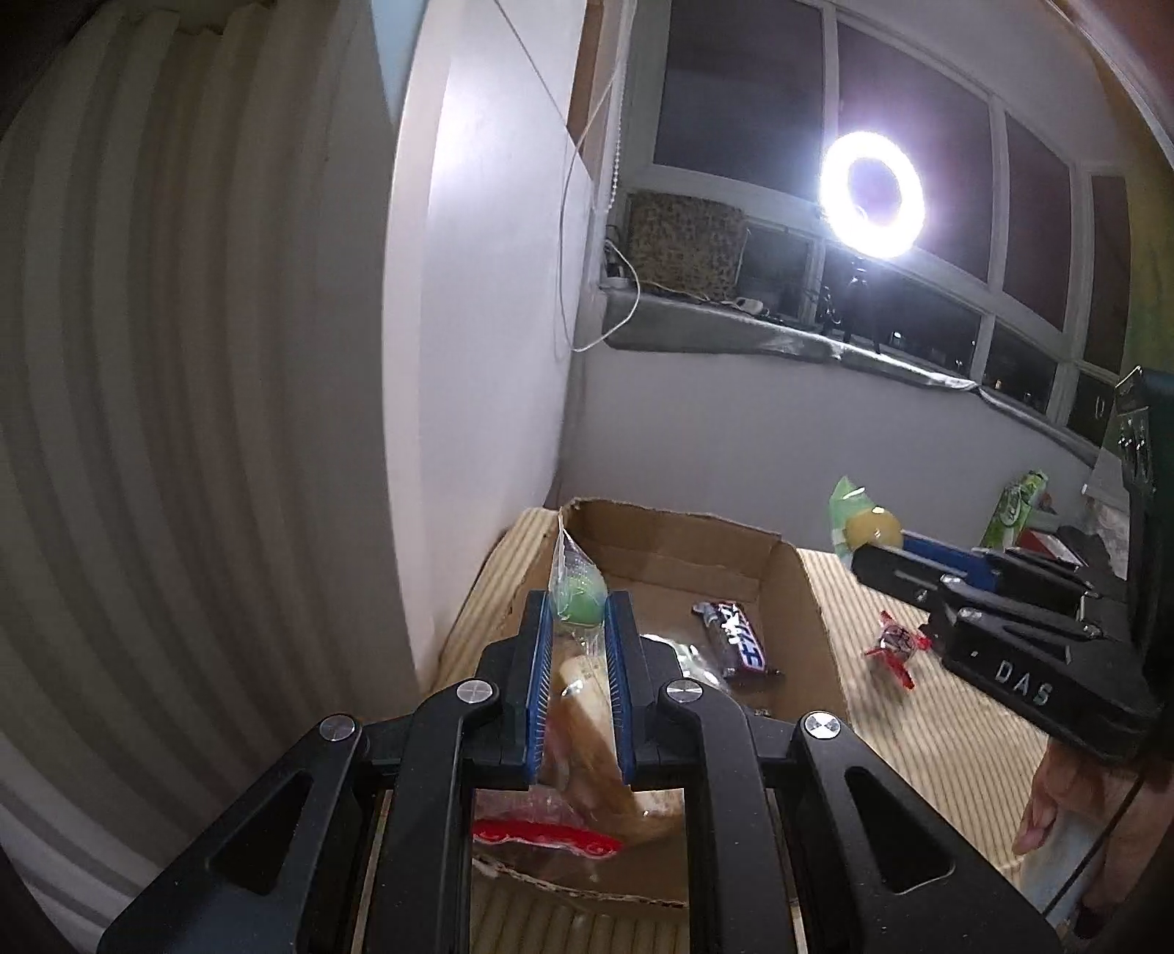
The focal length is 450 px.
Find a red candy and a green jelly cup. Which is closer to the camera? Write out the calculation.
Red candy: pixel (897, 646), depth ≈ 24.4 cm
Green jelly cup: pixel (578, 602), depth ≈ 12.4 cm
Depths: 12.4 < 24.4
Closer to the camera: green jelly cup
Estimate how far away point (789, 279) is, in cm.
123.6
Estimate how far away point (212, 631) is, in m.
0.191
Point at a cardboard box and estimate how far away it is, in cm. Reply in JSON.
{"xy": [797, 588], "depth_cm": 25.8}
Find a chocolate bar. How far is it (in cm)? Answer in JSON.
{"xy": [734, 637], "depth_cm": 25.2}
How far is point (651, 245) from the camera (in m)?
1.213
